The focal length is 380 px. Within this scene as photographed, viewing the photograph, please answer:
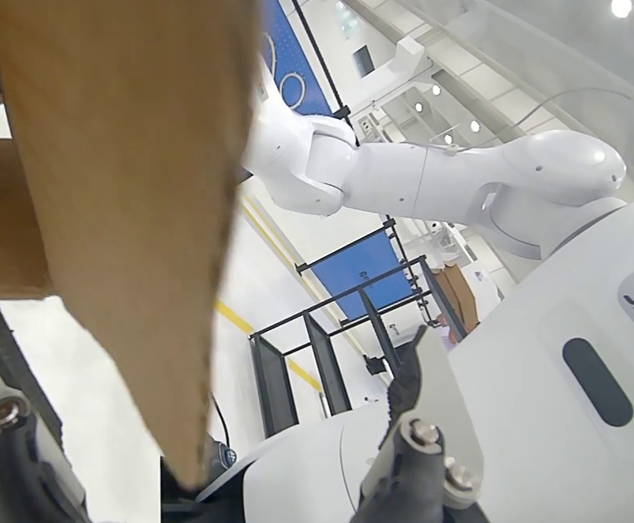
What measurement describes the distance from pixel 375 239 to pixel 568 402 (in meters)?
4.098

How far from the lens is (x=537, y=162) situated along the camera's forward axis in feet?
1.439

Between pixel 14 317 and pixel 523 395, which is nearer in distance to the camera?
pixel 14 317

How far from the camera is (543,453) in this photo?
0.326 meters

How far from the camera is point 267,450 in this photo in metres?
0.554

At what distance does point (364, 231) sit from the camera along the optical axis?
431.3 cm

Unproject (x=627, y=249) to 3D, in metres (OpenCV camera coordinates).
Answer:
(0.238, -0.008, 0.344)

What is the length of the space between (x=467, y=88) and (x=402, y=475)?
5.939 metres

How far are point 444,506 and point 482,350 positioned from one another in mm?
357

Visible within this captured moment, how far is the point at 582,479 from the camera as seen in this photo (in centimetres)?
30.1

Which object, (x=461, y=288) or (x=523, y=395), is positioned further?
(x=461, y=288)

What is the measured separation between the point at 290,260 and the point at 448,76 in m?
3.272

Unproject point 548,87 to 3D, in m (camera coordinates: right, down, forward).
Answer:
(2.450, -1.854, 4.810)

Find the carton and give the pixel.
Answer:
(118, 124)

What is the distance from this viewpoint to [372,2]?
5.502 metres

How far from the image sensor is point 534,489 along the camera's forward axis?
32.6cm

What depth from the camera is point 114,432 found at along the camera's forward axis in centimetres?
33.7

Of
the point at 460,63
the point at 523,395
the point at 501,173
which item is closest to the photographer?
the point at 523,395
